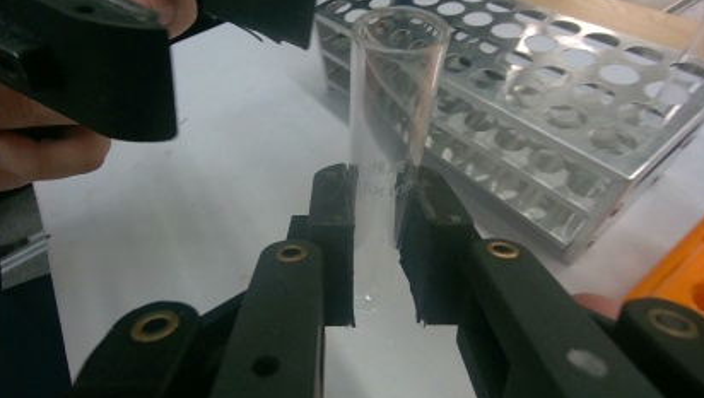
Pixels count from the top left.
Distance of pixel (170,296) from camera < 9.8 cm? No
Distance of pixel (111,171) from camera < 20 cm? No
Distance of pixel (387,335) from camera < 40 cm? Yes
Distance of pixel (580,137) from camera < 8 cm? No
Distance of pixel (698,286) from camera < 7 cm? No
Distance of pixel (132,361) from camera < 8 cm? Yes
